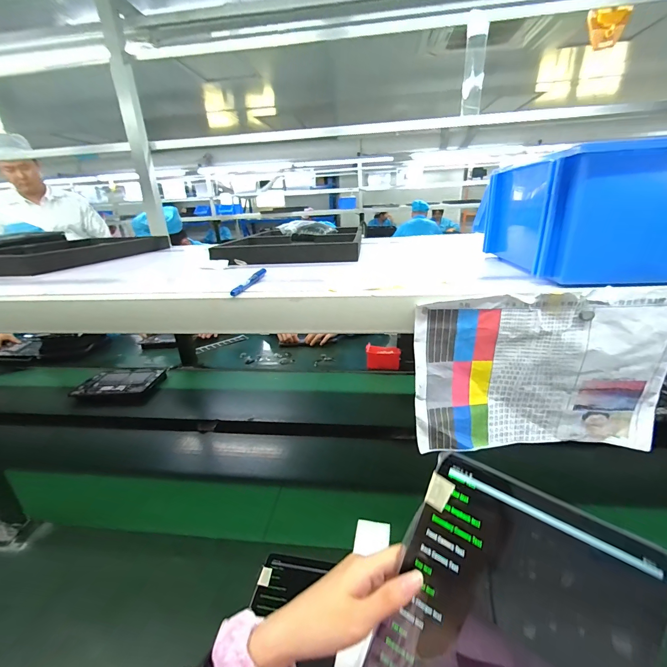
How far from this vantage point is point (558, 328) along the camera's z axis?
1.249 ft

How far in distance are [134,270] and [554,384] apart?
0.907m

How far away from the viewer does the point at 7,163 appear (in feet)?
3.618

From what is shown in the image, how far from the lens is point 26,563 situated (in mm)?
509

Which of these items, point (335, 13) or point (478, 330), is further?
point (335, 13)

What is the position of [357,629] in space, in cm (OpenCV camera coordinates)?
(1.8, 21.9, 24.3)

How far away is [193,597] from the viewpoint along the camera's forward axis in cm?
48.7

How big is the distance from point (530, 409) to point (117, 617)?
641 millimetres

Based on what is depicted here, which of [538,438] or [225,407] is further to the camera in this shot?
[225,407]

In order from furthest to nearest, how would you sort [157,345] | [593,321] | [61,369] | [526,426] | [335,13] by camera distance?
1. [335,13]
2. [157,345]
3. [61,369]
4. [526,426]
5. [593,321]

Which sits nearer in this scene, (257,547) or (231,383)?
(257,547)

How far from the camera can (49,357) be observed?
110.5cm

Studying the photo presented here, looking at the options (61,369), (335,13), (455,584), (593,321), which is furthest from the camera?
(335,13)

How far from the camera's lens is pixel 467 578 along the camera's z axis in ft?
1.614

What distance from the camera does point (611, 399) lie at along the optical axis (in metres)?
0.413

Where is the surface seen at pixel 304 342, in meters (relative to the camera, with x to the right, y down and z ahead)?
(-0.124, 0.040, 1.401)

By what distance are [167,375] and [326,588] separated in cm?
100.5

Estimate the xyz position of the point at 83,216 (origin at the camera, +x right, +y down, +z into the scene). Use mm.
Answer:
(-1192, -556, 1562)

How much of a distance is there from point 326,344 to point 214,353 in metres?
0.465

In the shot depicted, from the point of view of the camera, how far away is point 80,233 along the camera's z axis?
156.1 centimetres

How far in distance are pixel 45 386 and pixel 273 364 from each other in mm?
720

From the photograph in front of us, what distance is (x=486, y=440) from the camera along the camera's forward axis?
1.419ft

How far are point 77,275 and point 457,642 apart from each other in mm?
905
